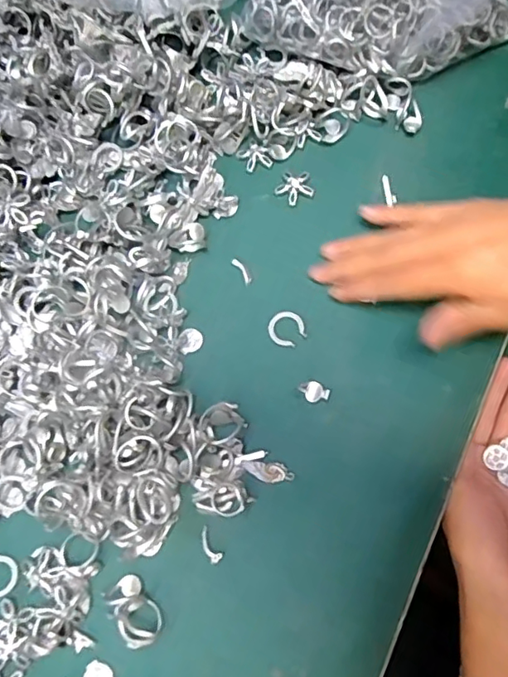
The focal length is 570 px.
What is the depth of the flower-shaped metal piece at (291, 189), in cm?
37.3
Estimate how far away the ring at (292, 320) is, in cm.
34.6
